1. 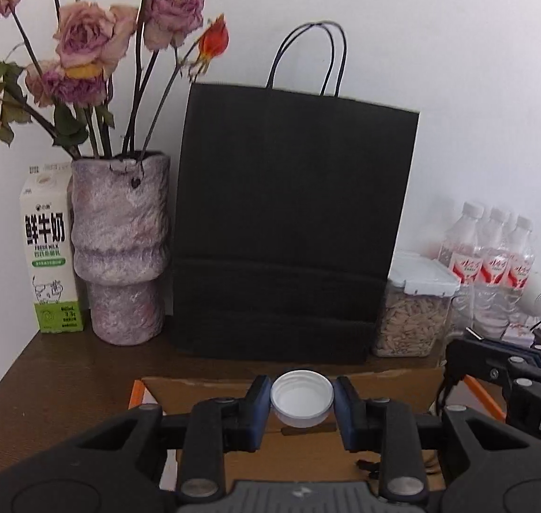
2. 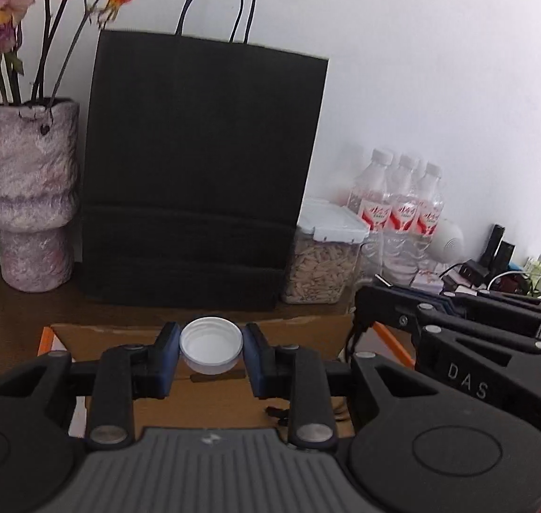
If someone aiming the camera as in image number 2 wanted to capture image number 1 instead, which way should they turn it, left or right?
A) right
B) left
B) left
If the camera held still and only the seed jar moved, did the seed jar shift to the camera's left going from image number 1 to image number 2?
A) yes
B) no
A) yes
